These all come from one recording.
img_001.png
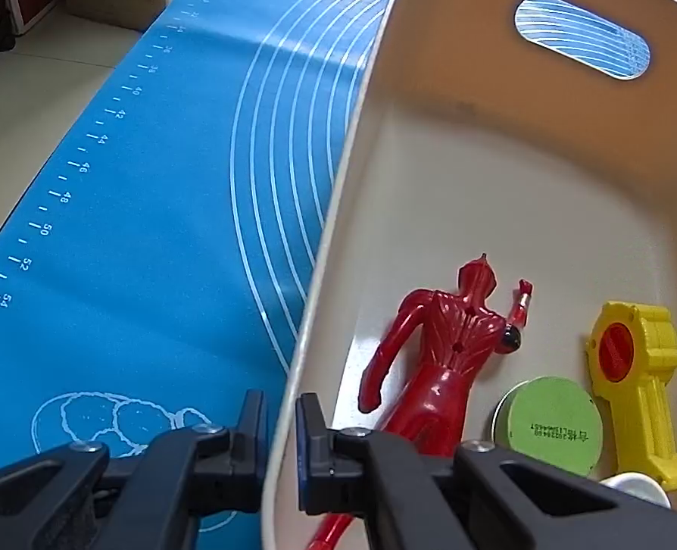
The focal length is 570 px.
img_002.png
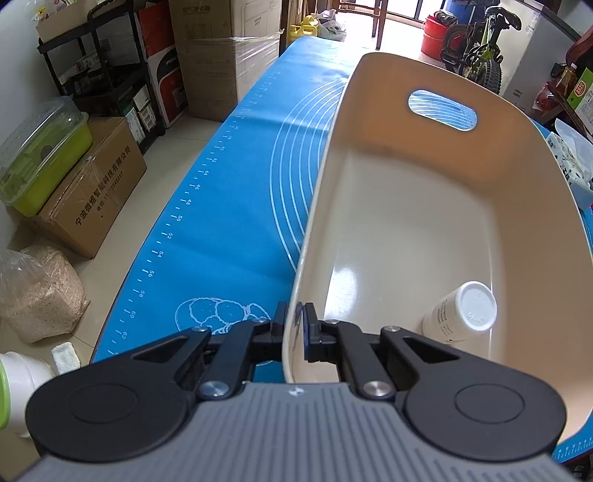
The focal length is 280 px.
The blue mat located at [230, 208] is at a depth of 258 mm.
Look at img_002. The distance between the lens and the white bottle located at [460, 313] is 154 mm.
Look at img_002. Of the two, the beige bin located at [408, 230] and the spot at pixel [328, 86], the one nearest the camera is the beige bin located at [408, 230].
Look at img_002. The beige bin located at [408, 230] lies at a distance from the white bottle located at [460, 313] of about 118 mm.
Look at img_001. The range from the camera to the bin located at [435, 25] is 278 mm.
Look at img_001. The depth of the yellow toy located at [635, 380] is 222 mm.
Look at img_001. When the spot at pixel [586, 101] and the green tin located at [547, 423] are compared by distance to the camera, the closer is the green tin located at [547, 423].
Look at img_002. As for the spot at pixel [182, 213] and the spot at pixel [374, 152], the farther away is the spot at pixel [374, 152].
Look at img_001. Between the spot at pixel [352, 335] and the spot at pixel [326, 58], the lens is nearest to the spot at pixel [352, 335].
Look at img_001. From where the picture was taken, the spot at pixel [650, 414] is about 215 mm away.
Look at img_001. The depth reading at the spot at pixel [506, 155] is 316 mm.
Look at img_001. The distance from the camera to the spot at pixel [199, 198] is 265 mm.
